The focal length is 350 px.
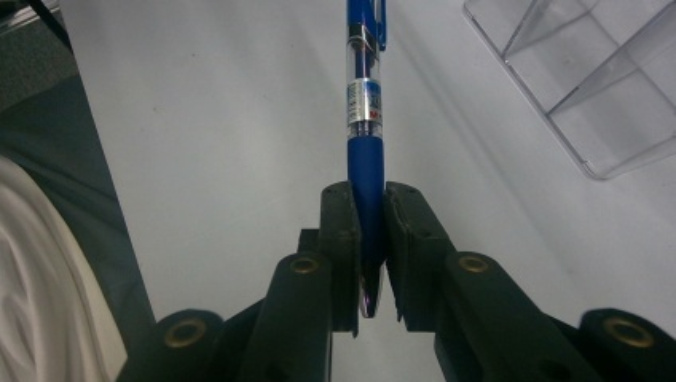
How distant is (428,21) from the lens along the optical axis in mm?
205

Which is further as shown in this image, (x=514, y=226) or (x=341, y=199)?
(x=514, y=226)

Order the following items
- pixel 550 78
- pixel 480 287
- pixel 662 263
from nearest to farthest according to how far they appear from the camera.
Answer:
pixel 480 287, pixel 662 263, pixel 550 78

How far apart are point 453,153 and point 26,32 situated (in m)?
1.22

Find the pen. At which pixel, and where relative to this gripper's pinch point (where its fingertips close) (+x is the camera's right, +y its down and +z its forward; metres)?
(365, 102), offset (-0.001, -0.031, -0.017)

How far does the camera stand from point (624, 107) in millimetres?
180

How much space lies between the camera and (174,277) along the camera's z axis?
0.613 feet

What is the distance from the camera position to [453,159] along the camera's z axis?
184mm

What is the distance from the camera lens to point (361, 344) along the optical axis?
169 mm

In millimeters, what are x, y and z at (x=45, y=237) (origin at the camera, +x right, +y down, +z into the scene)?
(-194, 32, 229)

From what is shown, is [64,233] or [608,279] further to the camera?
[64,233]

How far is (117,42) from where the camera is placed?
0.23 m

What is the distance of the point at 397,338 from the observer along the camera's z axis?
168mm

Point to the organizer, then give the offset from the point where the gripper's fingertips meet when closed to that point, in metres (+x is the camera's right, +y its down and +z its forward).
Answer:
[606,72], offset (0.136, -0.070, 0.073)

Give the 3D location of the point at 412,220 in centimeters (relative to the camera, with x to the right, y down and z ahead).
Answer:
(1.7, 0.7, 8.1)

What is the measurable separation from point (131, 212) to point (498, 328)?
0.20 metres

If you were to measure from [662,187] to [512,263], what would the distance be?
0.08 metres

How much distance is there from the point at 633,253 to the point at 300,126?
179 millimetres

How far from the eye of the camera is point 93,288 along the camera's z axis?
0.22 meters
